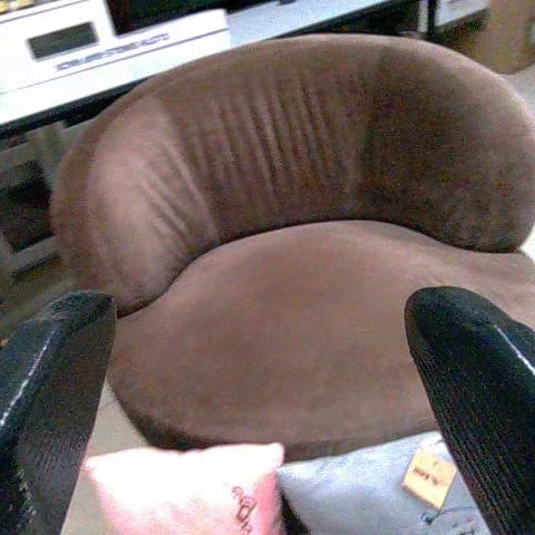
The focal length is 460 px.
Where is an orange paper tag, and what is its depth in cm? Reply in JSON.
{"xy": [430, 474], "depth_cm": 49.5}
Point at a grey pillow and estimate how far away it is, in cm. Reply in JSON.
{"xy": [349, 495], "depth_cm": 51.5}
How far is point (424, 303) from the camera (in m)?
0.100
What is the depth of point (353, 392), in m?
0.609
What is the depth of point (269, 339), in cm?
69.3
